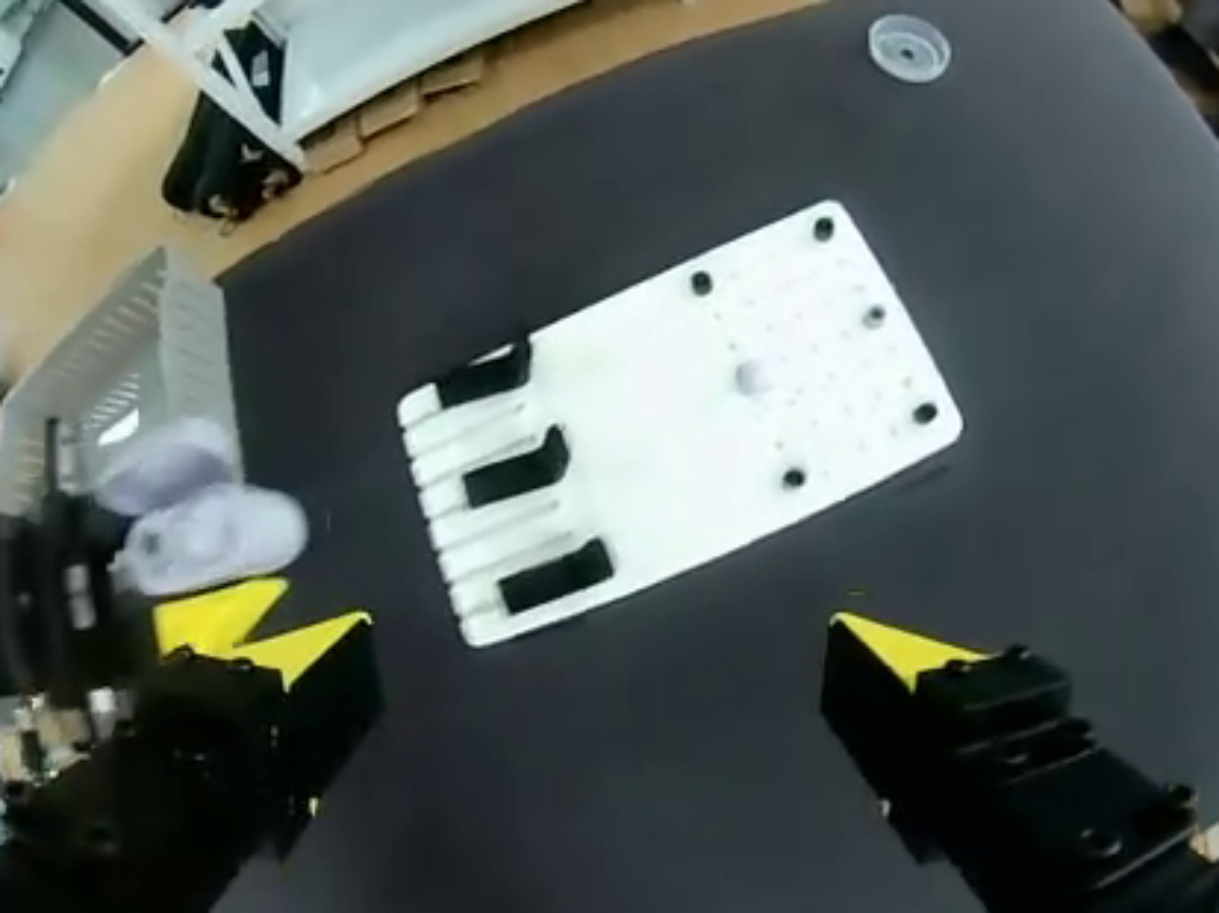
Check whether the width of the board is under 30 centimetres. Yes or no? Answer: yes
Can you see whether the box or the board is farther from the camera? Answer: The box is further away.
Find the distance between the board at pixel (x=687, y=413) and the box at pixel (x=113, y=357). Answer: 52.8 centimetres or so.
